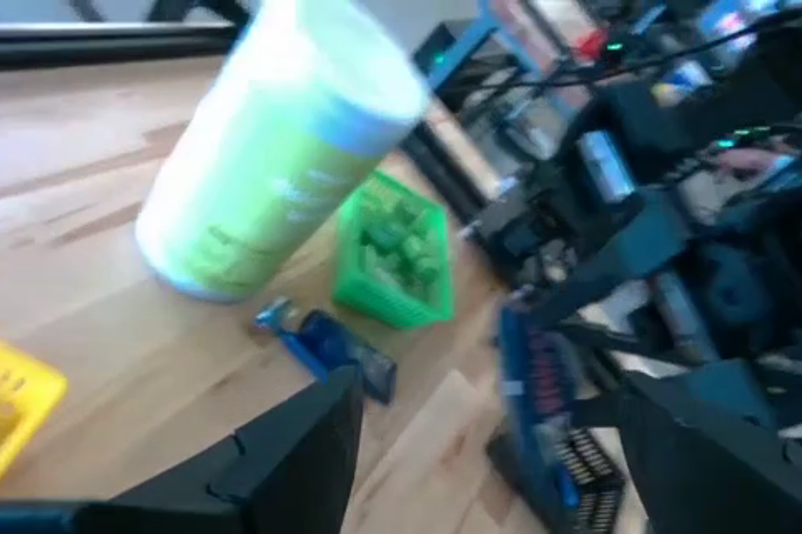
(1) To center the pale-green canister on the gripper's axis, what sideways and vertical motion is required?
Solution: Left 9.9 cm, then up 3.3 cm
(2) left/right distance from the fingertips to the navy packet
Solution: Left 11.0 cm
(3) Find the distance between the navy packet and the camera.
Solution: 44.3 cm
